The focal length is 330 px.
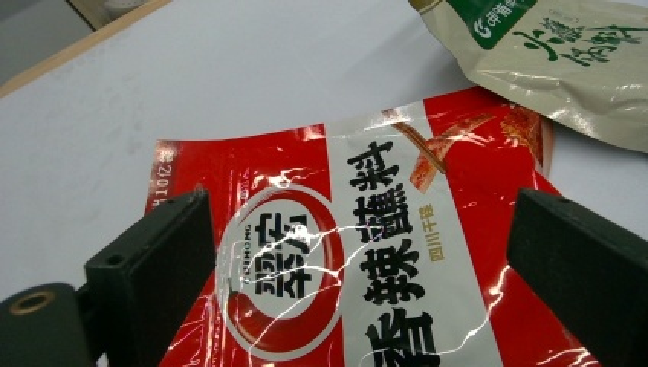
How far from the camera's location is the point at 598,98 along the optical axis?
14.8cm

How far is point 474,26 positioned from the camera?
0.592 ft

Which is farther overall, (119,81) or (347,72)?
(119,81)

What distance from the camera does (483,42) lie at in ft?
0.59

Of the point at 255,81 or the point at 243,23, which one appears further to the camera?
the point at 243,23

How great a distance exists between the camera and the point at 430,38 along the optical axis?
0.748ft

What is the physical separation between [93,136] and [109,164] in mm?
41

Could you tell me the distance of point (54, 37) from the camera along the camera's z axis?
3.635 ft

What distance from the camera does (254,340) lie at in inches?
5.76

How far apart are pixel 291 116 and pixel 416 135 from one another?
86 millimetres

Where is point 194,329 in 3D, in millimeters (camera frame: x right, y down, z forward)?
(-59, 68, 153)

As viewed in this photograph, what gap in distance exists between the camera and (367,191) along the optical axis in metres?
0.17

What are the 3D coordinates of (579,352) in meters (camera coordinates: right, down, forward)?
(0.086, 0.057, 0.110)

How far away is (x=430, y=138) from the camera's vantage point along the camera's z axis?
6.59 inches

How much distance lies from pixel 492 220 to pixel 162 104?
24.5cm

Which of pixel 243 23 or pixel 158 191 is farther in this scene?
pixel 243 23

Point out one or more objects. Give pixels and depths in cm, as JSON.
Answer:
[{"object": "red seasoning packet", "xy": [367, 253], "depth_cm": 15.5}]

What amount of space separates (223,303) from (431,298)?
9.5 centimetres
